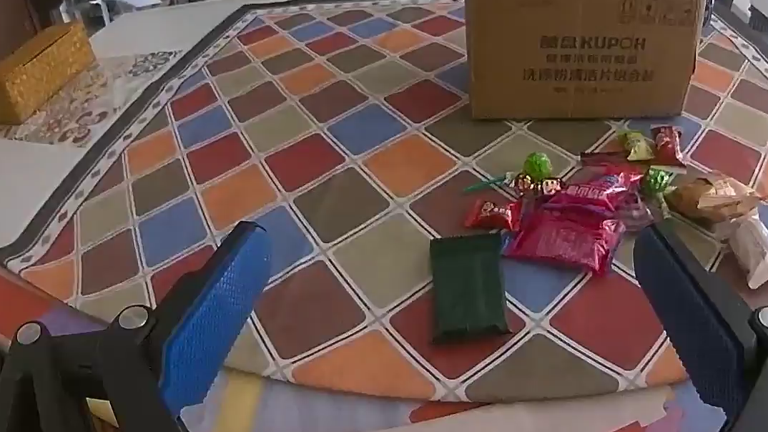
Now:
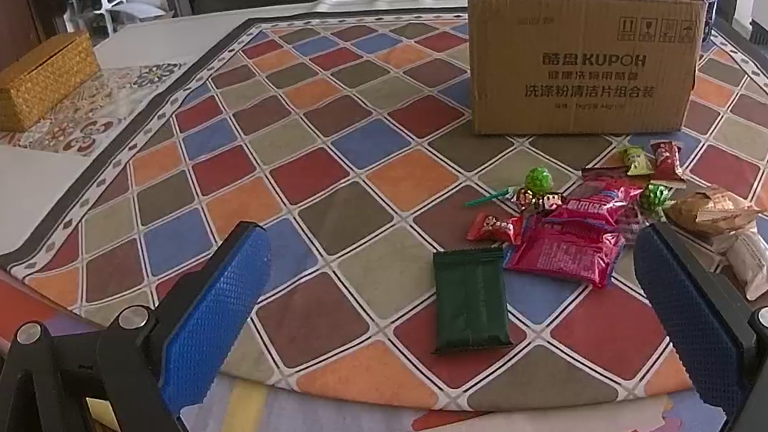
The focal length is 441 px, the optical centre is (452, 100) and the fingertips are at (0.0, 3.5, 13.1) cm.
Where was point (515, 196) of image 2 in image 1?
[513, 181]
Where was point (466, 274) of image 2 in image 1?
[464, 261]
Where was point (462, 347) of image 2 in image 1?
[460, 336]
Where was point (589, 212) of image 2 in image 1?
[589, 197]
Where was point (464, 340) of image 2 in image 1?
[462, 330]
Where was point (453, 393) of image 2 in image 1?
[450, 383]
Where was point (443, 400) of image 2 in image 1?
[441, 391]
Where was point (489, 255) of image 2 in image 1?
[487, 242]
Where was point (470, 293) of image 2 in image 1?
[467, 281]
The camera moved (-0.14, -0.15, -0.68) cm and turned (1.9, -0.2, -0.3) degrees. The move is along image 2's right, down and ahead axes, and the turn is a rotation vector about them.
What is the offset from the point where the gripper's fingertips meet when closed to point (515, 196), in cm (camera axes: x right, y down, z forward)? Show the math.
Same point in image 1: (513, 181)
Lens distortion: small
Without the rotation = (513, 181) rotated by (-1.9, 0.2, 0.3) degrees = (515, 197)
Parallax in y = 197 - 196 = 1 px, too small to triangulate
Depth ≈ 36.0 cm
Right of the camera ≈ 5.2 cm
Down from the camera ≈ 8.0 cm
Offset = (right, down, depth) - fingertips = (5.2, 8.0, 36.0) - (0.0, 3.5, 13.1) = (5.2, 4.5, 22.9) cm
Is that point where the fingertips would close? no
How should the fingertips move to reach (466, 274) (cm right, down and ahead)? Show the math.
Same point in image 1: (464, 261)
Lens distortion: small
Without the rotation = (464, 261) rotated by (-1.9, 0.2, 0.3) degrees = (465, 278)
Parallax in y = 278 - 274 = 4 px, too small to triangulate
Depth ≈ 30.1 cm
Right of the camera ≈ 1.0 cm
Down from the camera ≈ 12.6 cm
Offset = (right, down, depth) - fingertips = (1.0, 12.6, 30.1) - (0.0, 3.5, 13.1) = (1.0, 9.1, 17.0) cm
Is that point where the fingertips would close? no
